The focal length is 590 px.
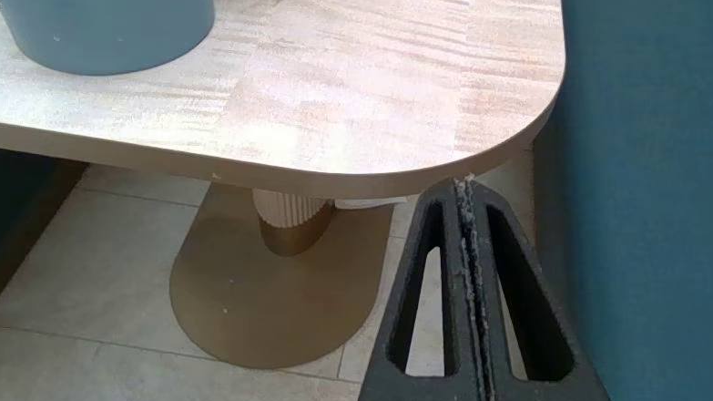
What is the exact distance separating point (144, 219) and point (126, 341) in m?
0.269

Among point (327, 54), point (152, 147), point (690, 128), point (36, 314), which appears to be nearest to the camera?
point (152, 147)

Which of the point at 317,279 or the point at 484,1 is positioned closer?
the point at 484,1

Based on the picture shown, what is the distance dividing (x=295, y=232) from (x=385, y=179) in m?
0.834

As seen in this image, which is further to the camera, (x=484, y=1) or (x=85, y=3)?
(x=484, y=1)

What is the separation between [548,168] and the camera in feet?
2.855

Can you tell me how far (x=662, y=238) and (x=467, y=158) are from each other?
452 millimetres

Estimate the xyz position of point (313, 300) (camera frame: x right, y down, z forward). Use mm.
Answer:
(-80, 187, 1103)

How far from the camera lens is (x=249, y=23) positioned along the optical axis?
392mm

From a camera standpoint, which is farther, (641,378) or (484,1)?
(641,378)

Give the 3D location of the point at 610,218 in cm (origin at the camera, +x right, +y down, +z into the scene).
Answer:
(29.9, 2.1, 67.0)

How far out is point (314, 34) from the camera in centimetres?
38.2

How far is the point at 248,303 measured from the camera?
1.101m

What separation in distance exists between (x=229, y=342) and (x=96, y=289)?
26.5cm

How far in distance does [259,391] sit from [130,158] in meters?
0.728

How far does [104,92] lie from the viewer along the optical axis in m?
0.343

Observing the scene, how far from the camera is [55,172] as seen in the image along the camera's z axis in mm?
1135

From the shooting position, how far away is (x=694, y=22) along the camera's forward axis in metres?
0.959

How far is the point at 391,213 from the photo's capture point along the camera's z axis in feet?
4.075

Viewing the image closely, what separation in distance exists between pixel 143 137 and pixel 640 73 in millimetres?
779

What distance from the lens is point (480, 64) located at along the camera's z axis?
0.361 meters

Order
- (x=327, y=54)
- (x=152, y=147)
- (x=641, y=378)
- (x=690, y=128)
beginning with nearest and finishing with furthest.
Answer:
(x=152, y=147)
(x=327, y=54)
(x=641, y=378)
(x=690, y=128)

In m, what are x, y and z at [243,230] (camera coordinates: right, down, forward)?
(-0.228, 0.061, 1.212)
